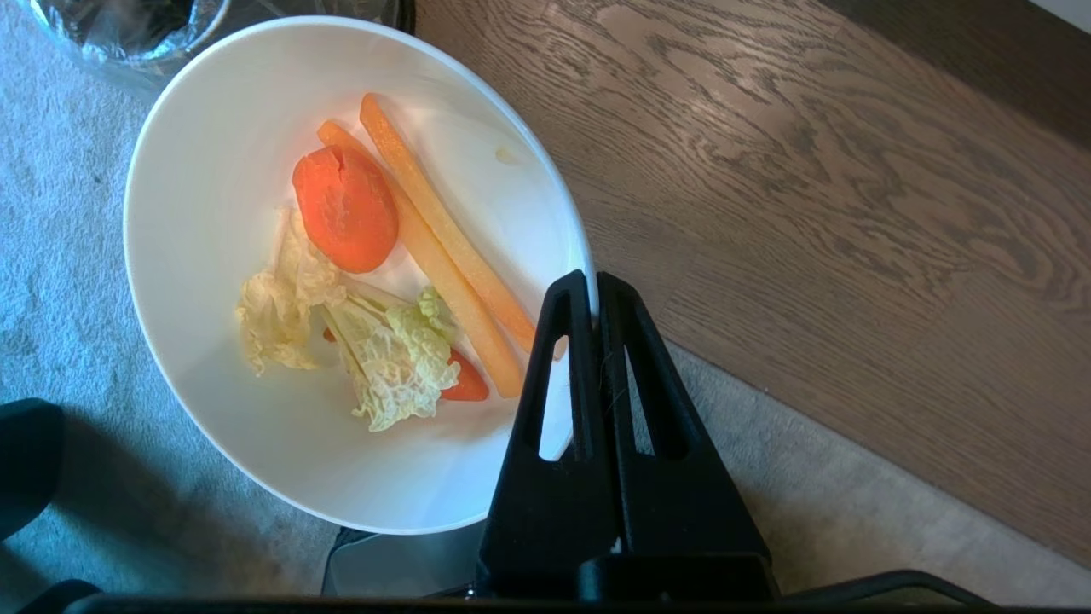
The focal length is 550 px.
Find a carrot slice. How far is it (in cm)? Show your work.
Pixel: (343, 193)
Edge pixels: (325, 148), (368, 270)
Size in the image = √((368 − 325)² + (270 − 148)²) = 129 px
True size ≈ 3.4 cm
Distance from the camera = focal length × true size / size in the image = 550 × 3.4 / 129 = 14.5 cm
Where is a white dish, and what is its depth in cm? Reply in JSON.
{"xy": [403, 480], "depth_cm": 15.0}
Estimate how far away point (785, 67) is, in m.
0.627
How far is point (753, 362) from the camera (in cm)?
73.8
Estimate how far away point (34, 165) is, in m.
0.776
